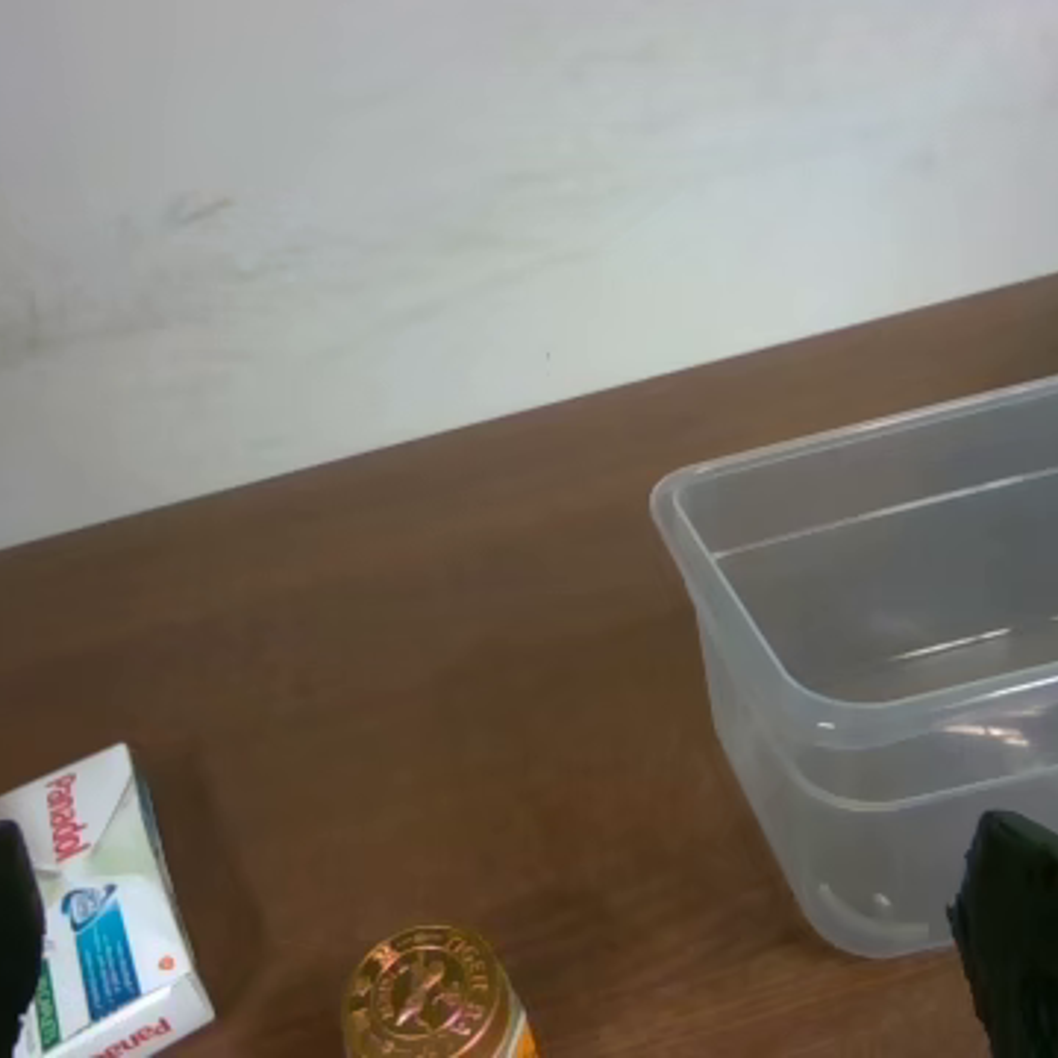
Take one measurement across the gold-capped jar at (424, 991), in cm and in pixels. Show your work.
Real size ≈ 3.9 cm
Edges: (348, 991), (512, 991)
Size in pixels = 512 - 348 = 164 px
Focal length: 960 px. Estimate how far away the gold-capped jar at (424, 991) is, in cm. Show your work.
Distance = focal length * real size / size in pixels = 960 * 3.9 / 164 = 22.8 cm
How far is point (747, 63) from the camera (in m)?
0.565
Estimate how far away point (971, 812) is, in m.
0.227
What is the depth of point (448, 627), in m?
0.437
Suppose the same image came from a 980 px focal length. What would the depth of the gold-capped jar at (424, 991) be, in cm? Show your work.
Distance = focal length * real size / size in pixels = 980 * 3.9 / 164 = 23.3 cm
